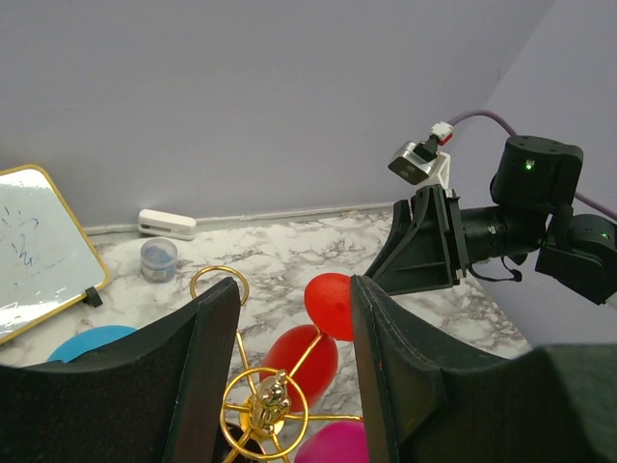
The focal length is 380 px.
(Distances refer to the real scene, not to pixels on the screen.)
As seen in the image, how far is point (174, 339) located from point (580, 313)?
3.104 ft

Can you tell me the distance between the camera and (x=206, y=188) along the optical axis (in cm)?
74.6

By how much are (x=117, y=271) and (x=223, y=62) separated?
386mm

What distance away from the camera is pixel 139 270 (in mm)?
656

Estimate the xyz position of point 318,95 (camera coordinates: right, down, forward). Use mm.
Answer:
(12, -262, 699)

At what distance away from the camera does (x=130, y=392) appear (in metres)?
0.059

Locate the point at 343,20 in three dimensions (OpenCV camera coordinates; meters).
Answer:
(0.052, -0.352, 0.612)

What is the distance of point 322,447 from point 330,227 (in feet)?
1.966

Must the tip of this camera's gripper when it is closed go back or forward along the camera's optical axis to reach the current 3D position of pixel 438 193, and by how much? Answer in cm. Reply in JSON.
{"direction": "forward", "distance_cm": 20.9}

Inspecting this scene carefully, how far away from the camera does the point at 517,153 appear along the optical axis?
0.345 metres

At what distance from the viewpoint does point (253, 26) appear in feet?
1.822

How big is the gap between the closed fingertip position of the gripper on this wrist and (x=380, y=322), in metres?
0.060

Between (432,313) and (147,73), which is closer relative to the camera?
(147,73)

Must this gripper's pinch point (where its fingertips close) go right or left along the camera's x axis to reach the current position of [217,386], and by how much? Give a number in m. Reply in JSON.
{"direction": "left", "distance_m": 0.020}

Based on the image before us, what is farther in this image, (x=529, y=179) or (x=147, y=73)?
(x=147, y=73)

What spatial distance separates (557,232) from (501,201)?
5.8 cm

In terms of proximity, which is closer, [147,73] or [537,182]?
[537,182]

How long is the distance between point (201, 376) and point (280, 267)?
0.676 m

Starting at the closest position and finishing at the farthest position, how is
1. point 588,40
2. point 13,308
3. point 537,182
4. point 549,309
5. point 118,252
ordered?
point 537,182, point 13,308, point 118,252, point 588,40, point 549,309

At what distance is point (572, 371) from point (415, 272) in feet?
1.080

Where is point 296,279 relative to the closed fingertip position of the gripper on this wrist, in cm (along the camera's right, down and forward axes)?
(-2.4, 6.7, 61.5)

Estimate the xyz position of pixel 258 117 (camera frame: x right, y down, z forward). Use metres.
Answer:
(-0.095, -0.214, 0.676)

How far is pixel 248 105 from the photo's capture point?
0.651 m

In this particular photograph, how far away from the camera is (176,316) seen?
0.100 metres

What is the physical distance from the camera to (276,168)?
2.586 feet

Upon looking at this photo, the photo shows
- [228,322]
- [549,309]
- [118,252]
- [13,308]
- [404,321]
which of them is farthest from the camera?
[549,309]

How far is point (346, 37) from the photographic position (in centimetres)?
63.5
